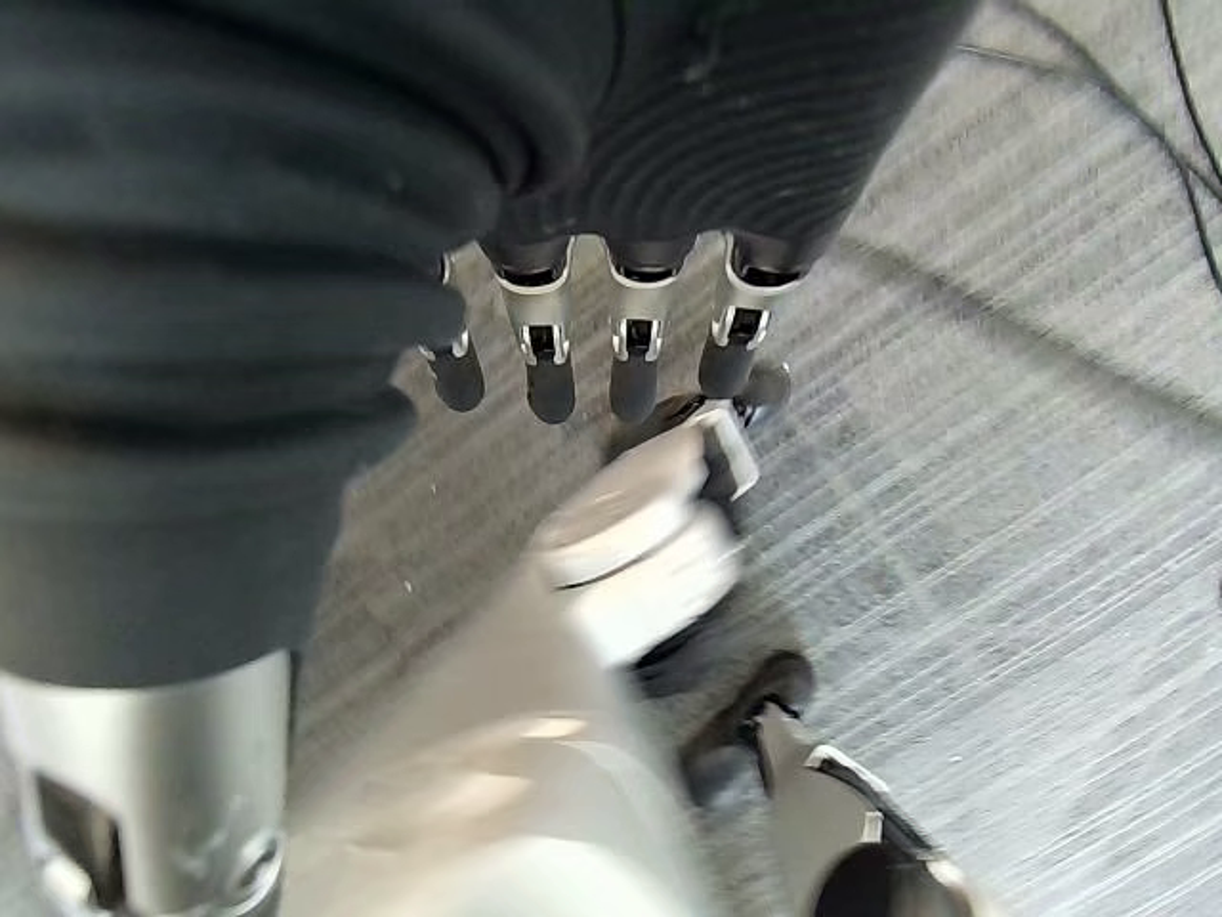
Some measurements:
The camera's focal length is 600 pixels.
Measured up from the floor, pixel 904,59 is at 0.561 meters.
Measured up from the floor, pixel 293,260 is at 0.583 meters.
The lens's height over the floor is 0.637 meters.
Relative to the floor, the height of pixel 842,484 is 0.000 meters.
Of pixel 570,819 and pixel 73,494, pixel 73,494 is higher.
